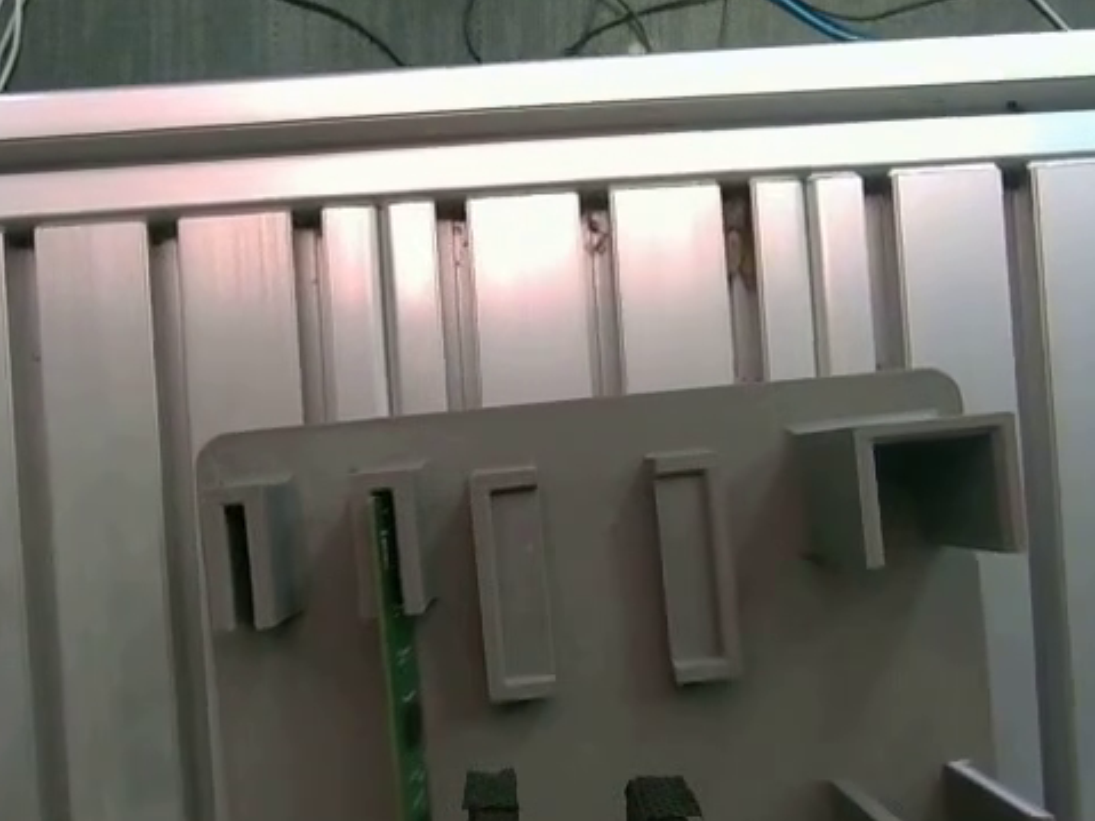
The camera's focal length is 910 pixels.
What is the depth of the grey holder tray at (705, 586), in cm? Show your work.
True span ≈ 20.6 cm
Edge pixels: (222, 734), (984, 661)
Span in pixels = √((984 − 222)² + (734 − 661)²) = 765 px
Depth = focal length × true span ÷ span in pixels = 910 × 20.6 ÷ 765 = 24.5 cm
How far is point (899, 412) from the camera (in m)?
0.243
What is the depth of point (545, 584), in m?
0.233
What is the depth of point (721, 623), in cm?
23.0
